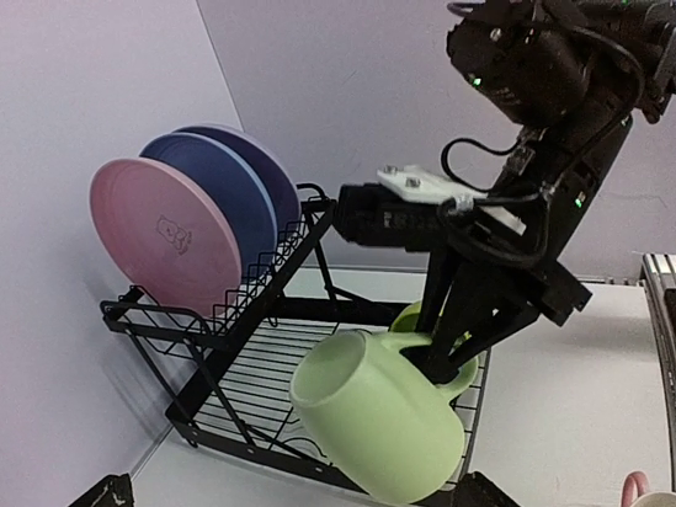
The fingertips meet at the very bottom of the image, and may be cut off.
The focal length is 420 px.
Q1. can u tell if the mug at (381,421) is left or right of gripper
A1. right

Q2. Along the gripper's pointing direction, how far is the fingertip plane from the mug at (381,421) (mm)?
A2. 103

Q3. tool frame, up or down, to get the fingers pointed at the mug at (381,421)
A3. down

